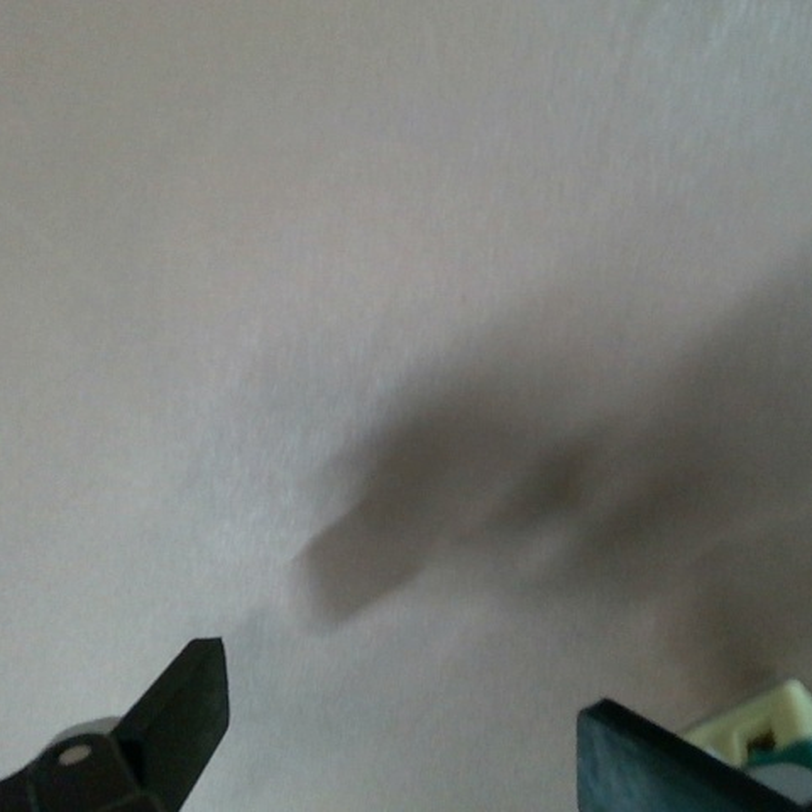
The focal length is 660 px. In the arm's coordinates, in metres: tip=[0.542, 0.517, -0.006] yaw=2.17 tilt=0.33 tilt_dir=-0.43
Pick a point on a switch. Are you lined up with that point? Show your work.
Switch: pixel (780, 736)
Where the gripper would land: (419, 646)
Error right in the picture ≈ 0.080 m
Error up in the picture ≈ 0.005 m (as if seen from straight overhead; perspective puts the point's pixel below the landing spot)
Picture right, in the arm's axes = (cos(yaw), sin(yaw)) = (cos(2.17), sin(2.17)) = (-0.564, 0.826)
Picture up, in the arm's axes = (-sin(yaw), cos(yaw)) = (-0.826, -0.564)
Move = error right * picture right + error up * picture up = 0.080 * (-0.564, 0.826) + 0.005 * (-0.826, -0.564) = (-0.049, 0.063) m
Target = tip + move = (0.542, 0.517) + (-0.049, 0.063) = (0.493, 0.580) m
Length of the move = sqrt((-0.049)^2 + 0.063^2) = 0.080 m
Lined up (within 0.02 m)? 0.080 >= 0.02, so no
